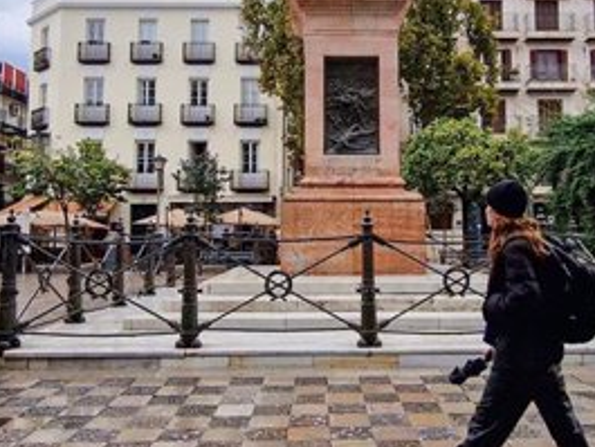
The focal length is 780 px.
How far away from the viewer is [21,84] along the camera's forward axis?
5494cm

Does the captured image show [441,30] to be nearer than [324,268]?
No

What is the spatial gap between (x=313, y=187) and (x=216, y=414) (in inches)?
211

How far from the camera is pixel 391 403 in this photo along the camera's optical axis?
21.6ft

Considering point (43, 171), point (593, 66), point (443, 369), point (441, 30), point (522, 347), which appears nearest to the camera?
point (522, 347)

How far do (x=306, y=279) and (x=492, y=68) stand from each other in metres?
18.9

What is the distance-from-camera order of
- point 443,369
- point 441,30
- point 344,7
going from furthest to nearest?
point 441,30 > point 344,7 > point 443,369

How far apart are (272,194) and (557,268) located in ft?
116

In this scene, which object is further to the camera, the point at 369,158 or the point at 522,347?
the point at 369,158

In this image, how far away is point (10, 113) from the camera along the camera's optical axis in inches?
2040

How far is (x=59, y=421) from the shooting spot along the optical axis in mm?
6200

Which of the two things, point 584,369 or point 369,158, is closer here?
point 584,369

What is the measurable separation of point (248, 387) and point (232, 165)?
32404 mm

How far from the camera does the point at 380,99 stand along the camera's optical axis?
1125cm

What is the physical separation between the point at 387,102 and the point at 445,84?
14713mm

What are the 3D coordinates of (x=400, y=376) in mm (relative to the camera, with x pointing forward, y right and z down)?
(7627, 996, 1414)

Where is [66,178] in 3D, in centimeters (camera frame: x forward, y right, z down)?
(3084, -898, -188)

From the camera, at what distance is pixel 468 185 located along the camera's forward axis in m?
24.0

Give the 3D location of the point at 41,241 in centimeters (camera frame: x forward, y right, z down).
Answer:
(988, -315, 17)

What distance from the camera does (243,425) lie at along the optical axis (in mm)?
5974

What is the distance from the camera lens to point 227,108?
39292 millimetres

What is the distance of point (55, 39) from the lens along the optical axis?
39.7m

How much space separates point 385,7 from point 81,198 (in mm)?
22956
